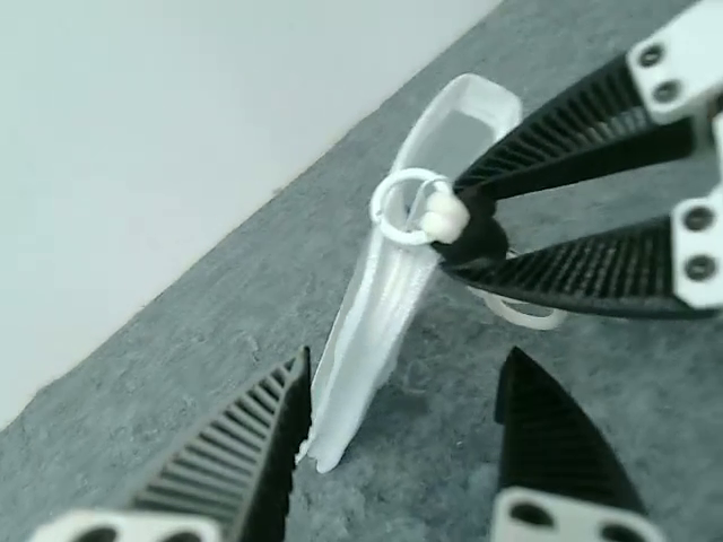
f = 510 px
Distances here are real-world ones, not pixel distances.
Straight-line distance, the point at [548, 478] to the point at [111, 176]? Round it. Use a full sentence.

distance from the point at [548, 478] to the point at [111, 176] is roughly 48 centimeters

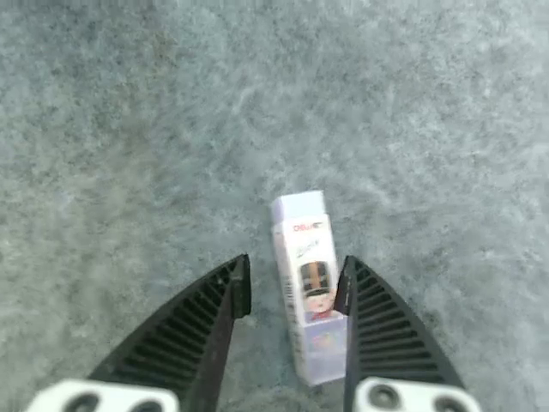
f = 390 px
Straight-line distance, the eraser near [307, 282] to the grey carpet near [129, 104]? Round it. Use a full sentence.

distance from the eraser near [307, 282] to the grey carpet near [129, 104] is roughly 10 centimeters

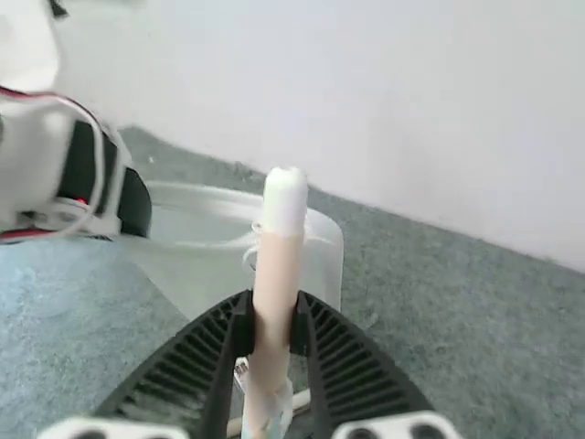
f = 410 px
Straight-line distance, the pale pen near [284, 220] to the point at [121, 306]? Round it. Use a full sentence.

distance from the pale pen near [284, 220] to the point at [121, 306] is roughly 36 centimeters

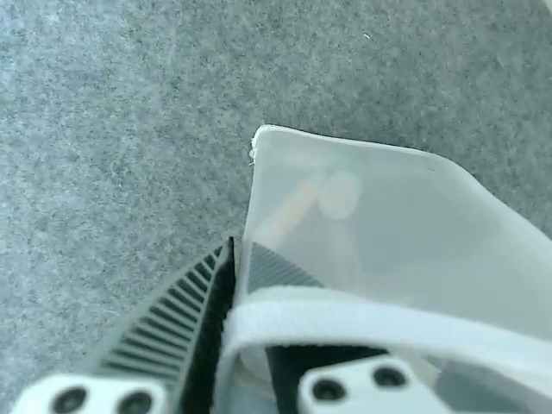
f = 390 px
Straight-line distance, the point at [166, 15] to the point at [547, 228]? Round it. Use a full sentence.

distance from the point at [166, 15] to the point at [547, 228] is roughly 32 centimeters

